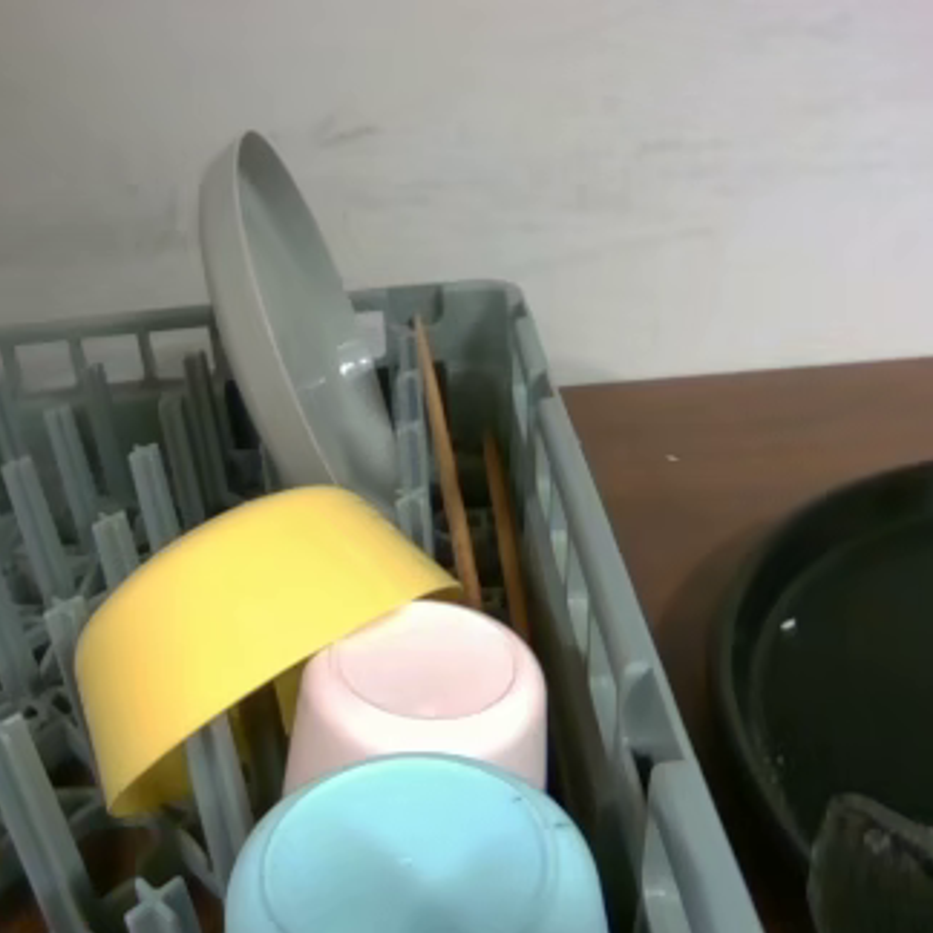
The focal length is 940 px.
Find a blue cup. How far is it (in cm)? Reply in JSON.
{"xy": [410, 908], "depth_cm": 12.6}
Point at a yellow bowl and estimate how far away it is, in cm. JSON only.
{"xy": [226, 617], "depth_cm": 22.4}
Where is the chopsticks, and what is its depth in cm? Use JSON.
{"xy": [447, 467], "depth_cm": 45.1}
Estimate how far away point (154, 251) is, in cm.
58.7
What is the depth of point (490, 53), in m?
0.524
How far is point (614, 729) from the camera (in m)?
0.232
